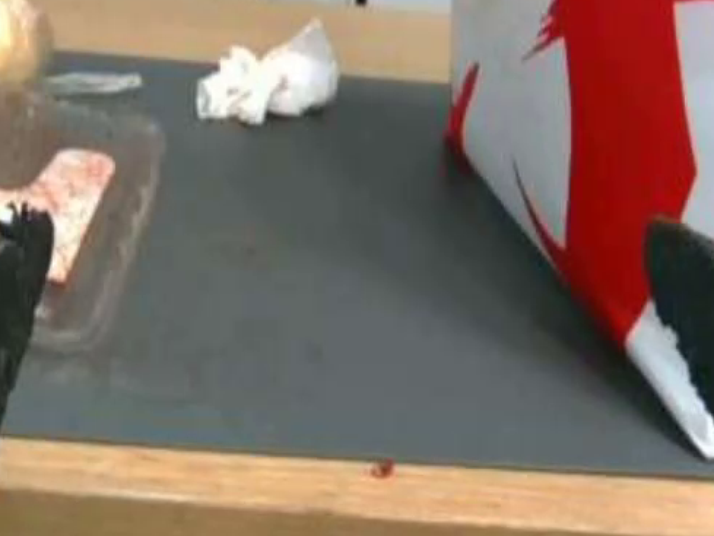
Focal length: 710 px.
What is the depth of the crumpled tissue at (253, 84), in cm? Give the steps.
Actual size ≈ 11.5 cm
Edge pixels: (196, 103), (335, 58)
Apparent size = √((335 − 196)² + (103 − 58)²) = 146 px
Distance = focal length × actual size / apparent size = 710 × 11.5 / 146 = 55.9 cm
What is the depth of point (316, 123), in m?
0.536
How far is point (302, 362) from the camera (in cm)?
31.6
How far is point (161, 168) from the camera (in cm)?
45.5
